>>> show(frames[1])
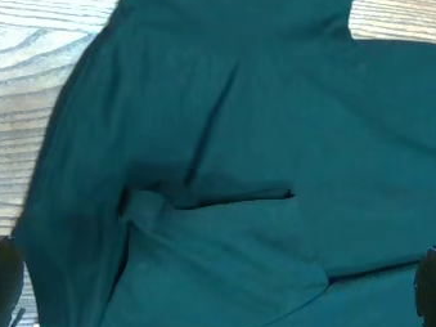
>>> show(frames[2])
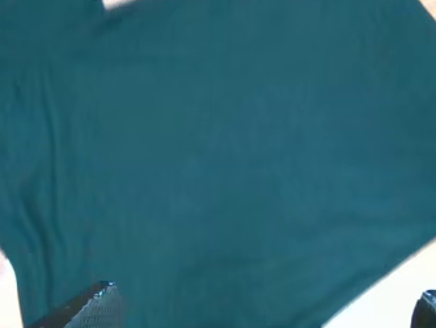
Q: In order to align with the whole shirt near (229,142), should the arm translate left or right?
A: left
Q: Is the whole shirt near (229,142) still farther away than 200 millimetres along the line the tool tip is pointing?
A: yep
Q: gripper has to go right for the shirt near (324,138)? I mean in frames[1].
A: yep
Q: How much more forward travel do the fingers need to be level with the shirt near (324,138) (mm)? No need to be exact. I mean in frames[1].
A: 239
